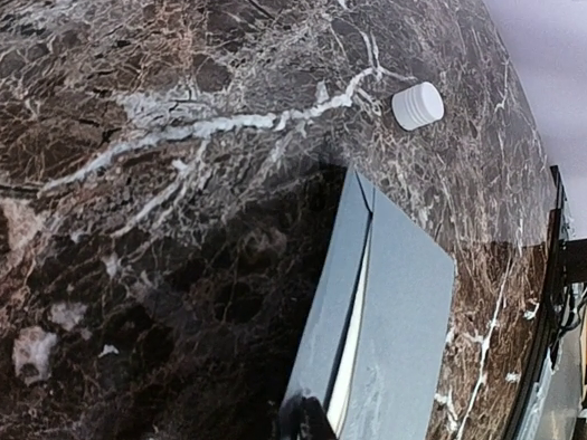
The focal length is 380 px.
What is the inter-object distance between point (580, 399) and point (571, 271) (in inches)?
18.83

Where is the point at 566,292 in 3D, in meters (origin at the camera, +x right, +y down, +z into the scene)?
(0.393, 0.106, 0.451)

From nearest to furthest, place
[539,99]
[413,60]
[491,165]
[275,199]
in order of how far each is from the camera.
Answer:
1. [275,199]
2. [413,60]
3. [491,165]
4. [539,99]

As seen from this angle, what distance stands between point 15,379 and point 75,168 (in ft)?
0.208

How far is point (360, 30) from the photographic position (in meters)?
0.206

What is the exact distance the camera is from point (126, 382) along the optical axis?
100 mm

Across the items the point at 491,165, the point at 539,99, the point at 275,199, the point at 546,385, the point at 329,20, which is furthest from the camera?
the point at 539,99

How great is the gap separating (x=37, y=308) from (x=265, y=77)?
0.398 ft

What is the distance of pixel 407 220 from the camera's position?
0.204 m

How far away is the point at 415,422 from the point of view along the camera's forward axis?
19.0cm

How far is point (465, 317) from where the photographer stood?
0.798 feet

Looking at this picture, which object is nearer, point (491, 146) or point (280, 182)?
point (280, 182)

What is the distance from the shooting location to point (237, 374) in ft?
0.412

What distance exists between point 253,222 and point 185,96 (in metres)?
0.052

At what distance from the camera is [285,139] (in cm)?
15.5

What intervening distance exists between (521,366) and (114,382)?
382 mm

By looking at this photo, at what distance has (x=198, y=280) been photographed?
0.121 m

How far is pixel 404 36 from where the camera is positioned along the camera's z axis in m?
0.243

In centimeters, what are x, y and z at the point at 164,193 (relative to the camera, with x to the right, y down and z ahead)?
(-4.1, -0.8, 11.7)

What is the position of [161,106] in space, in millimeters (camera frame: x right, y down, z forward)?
(-44, -38, 120)

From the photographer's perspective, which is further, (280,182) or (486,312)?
(486,312)

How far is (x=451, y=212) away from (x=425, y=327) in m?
0.083
